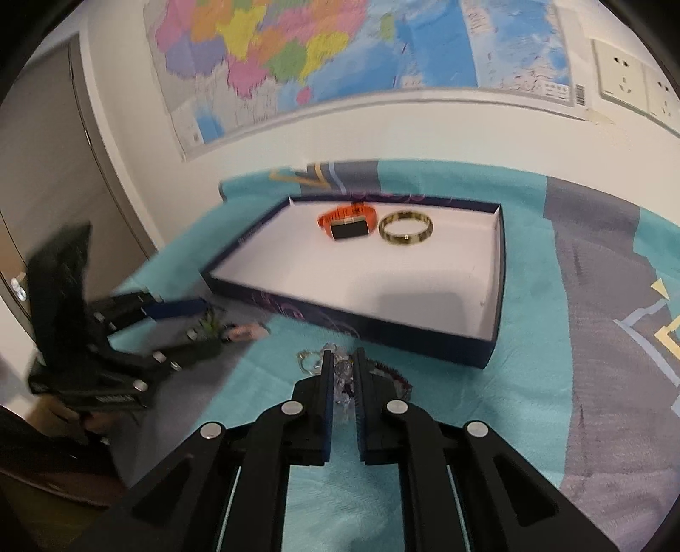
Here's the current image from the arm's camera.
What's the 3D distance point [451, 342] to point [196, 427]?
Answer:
approx. 198 mm
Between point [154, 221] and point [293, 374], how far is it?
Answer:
approx. 1415 mm
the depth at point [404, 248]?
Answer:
approx. 261 mm
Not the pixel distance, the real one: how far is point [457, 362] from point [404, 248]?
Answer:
approx. 139 mm
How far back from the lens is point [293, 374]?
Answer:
approx. 187 mm
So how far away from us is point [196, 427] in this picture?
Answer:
approx. 165 mm
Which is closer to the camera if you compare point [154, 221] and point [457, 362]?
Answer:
point [457, 362]
